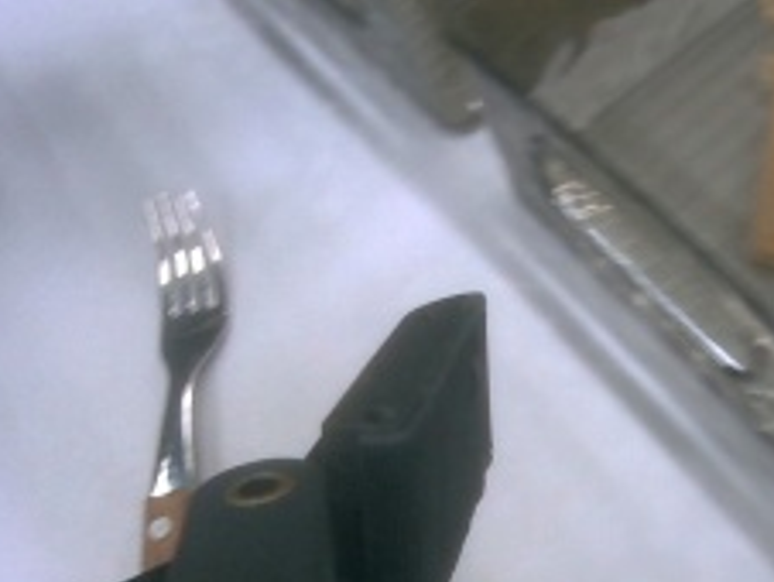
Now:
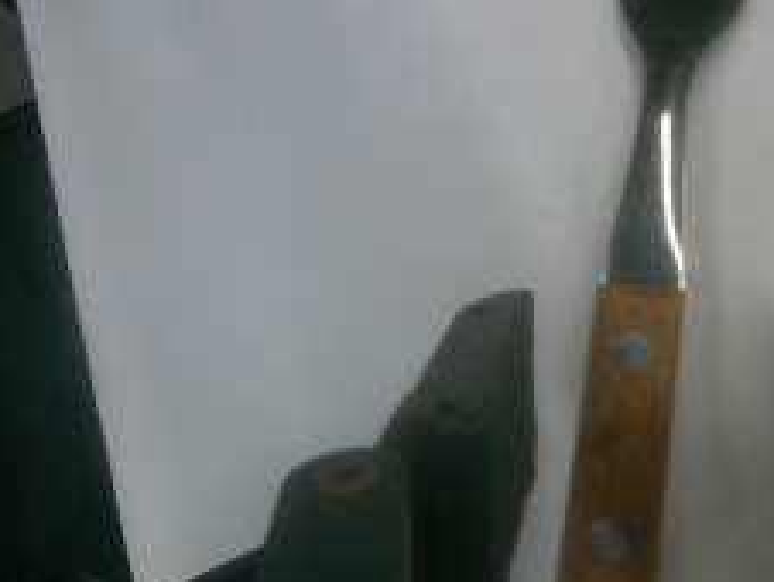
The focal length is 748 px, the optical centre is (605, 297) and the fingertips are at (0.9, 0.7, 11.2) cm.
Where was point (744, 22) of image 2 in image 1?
[228, 338]
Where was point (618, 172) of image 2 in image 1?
[158, 431]
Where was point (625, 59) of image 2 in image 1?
[166, 375]
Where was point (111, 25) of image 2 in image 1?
out of view
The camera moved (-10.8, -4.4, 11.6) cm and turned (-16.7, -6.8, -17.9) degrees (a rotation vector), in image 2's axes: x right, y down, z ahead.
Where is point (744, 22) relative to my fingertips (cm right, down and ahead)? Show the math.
Match in image 1: (228, 338)
Lens distortion: small
With the camera's turn undone = (228, 338) rotated by (16.7, 6.8, 17.9) degrees = (357, 17)
Shift in x = 357 - 744 = -387 px
Pixels from centre = 357 - 605 = -248 px
Depth = (focal length * move right - pixels from centre * move ahead) / shift = (748 * (-10.8) - (-248) * 11.6) / (-387) = (-8078.4 - (-2876.8)) / (-387) = -5201.6 / (-387) = 13.4 cm
Right of the camera = (x - centre x) * depth / focal length = (744 - 605) * 13.4 / 748 = 2.5 cm
Down from the camera = (y - centre y) * depth / focal length = (22 - 297) * 13.4 / 748 = -4.9 cm
From the fingertips = (right, down, depth) - fingertips = (2.5, -4.9, 13.4) - (0.9, 0.7, 11.2) = (1.6, -5.6, 2.2) cm
Between the fingers? no
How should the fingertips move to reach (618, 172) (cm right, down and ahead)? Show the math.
Match in image 1: (158, 431)
Lens distortion: small
With the camera's turn undone = (158, 431) rotated by (16.7, 6.8, 17.9) degrees = (279, 89)
Shift in x = 279 - 618 = -339 px
Pixels from centre = 279 - 605 = -326 px
Depth = (focal length * move right - pixels from centre * move ahead) / shift = (748 * (-10.8) - (-326) * 11.6) / (-339) = (-8078.4 - (-3781.6)) / (-339) = -4296.8 / (-339) = 12.7 cm
Right of the camera = (x - centre x) * depth / focal length = (618 - 605) * 12.7 / 748 = 0.2 cm
Down from the camera = (y - centre y) * depth / focal length = (172 - 297) * 12.7 / 748 = -2.1 cm
From the fingertips = (right, down, depth) - fingertips = (0.2, -2.1, 12.7) - (0.9, 0.7, 11.2) = (-0.7, -2.8, 1.5) cm
Between the fingers? no
